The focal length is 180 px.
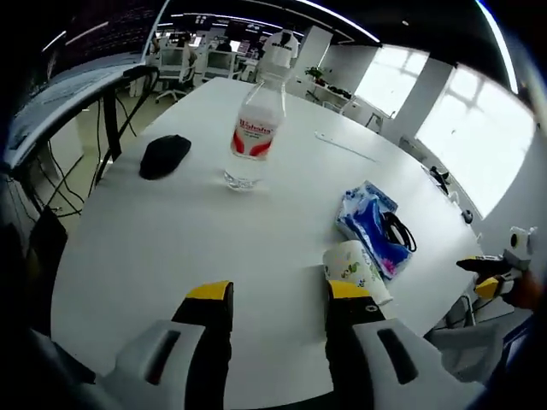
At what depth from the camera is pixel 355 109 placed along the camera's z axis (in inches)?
116.53

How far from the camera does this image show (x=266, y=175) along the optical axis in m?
0.299

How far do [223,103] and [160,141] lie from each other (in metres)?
0.340

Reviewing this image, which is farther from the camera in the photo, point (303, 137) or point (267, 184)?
point (303, 137)

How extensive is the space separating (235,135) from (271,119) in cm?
4.6

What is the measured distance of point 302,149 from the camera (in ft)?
1.374

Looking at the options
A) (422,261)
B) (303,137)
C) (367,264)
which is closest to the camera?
(367,264)

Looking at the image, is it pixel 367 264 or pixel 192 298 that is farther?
pixel 367 264

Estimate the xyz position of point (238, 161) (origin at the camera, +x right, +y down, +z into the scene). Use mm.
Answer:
(-49, -51, 212)

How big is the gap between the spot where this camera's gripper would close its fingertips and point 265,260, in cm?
7.4

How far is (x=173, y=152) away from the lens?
229 millimetres

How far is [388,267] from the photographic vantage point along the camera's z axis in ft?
0.764

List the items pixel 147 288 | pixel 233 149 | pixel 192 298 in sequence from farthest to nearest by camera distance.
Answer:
pixel 233 149
pixel 147 288
pixel 192 298

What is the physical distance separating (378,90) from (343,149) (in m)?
3.987

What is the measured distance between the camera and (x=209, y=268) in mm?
166

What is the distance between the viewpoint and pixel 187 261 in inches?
6.34

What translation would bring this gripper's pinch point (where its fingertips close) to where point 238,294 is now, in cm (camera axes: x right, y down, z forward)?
(-3.8, 3.9, 3.4)

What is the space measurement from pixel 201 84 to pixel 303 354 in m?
2.999

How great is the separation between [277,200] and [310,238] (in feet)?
0.247

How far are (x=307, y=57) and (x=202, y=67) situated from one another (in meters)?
3.738

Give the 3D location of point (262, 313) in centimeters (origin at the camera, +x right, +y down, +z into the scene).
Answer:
(-1.6, 10.8, 15.3)

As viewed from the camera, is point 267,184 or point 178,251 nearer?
point 178,251

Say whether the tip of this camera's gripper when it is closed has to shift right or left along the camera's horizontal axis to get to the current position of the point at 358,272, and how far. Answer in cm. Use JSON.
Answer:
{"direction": "right", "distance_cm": 8.0}

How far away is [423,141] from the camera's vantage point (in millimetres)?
2081

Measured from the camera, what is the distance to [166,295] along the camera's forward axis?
0.129 metres

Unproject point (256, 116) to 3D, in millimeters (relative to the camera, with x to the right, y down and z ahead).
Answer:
(-24, -91, 172)

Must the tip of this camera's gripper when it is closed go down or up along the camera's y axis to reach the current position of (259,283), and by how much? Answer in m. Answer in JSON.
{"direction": "down", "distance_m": 0.033}
